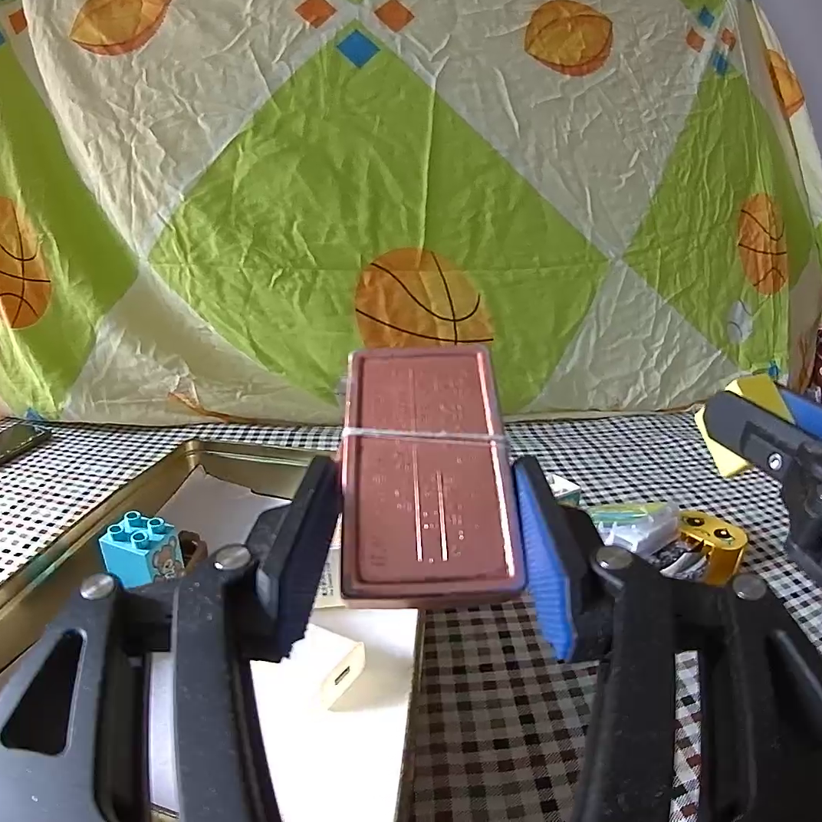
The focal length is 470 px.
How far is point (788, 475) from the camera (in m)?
0.10
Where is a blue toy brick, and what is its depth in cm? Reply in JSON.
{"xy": [140, 547], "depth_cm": 18.0}
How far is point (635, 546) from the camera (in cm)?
23.5
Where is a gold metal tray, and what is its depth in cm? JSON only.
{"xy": [54, 570], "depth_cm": 17.3}
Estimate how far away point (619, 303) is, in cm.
55.2
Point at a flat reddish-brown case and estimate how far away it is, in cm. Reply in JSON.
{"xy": [426, 470], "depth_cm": 11.3}
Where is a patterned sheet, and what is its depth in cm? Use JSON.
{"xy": [361, 171], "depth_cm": 46.5}
